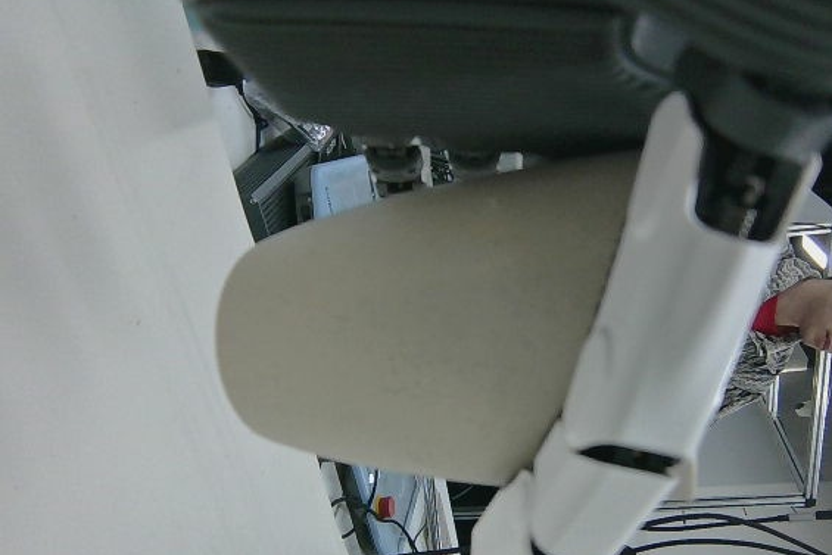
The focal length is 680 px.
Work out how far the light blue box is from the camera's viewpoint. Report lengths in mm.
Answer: 707
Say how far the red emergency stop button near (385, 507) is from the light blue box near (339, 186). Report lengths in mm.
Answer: 442
